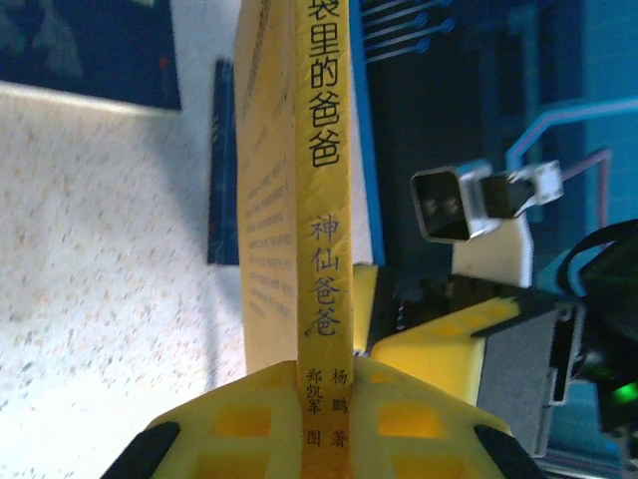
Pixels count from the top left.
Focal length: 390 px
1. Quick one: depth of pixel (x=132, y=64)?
Approximately 26.1 centimetres.
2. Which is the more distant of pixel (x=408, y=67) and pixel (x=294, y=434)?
The more distant is pixel (x=408, y=67).
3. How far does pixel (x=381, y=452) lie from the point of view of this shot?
It's about 5.6 centimetres away.
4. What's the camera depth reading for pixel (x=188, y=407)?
About 6.8 centimetres from the camera.
